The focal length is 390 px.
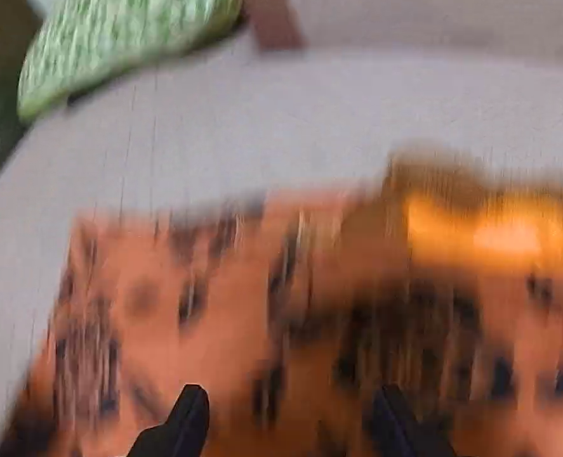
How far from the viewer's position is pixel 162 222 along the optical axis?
29.3 centimetres

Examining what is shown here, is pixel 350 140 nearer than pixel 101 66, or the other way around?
pixel 350 140

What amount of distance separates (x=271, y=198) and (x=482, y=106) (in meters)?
0.177

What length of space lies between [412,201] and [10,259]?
0.464 m

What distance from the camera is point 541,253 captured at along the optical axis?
0.533 feet

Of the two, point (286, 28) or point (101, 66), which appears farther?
point (101, 66)

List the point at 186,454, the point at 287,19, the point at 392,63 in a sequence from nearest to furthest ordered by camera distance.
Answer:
the point at 186,454
the point at 392,63
the point at 287,19

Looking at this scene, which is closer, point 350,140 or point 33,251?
point 350,140

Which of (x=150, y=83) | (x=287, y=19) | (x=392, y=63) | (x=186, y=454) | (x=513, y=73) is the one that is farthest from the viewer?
(x=150, y=83)

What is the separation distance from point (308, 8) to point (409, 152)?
0.285m

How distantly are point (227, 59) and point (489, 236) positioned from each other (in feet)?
1.431

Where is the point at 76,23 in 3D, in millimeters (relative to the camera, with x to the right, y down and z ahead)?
(-348, -369, 539)

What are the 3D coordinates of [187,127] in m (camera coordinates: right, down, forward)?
(-0.099, -0.110, 0.400)

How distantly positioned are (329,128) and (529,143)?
0.501 feet

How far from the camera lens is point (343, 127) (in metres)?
0.298

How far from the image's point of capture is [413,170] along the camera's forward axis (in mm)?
215

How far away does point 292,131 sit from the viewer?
1.048ft

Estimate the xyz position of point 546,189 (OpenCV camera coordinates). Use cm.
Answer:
(14.3, -2.6, 17.6)

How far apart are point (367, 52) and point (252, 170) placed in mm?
199

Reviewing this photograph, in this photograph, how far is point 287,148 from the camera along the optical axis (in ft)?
1.002

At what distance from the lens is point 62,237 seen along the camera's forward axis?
1.215 feet

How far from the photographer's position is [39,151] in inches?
23.87

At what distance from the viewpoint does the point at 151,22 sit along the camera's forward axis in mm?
471
